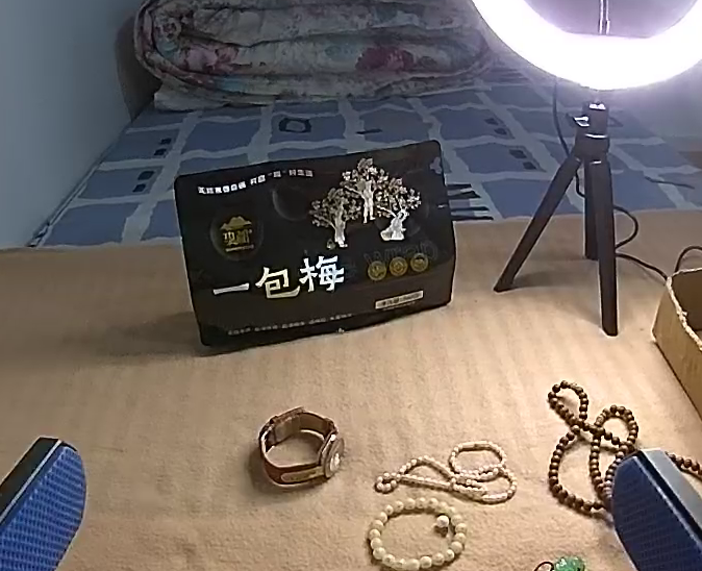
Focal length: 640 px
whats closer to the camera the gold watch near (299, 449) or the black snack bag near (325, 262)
the gold watch
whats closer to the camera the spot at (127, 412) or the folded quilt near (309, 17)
the spot at (127, 412)
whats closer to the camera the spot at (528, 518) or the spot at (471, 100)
the spot at (528, 518)
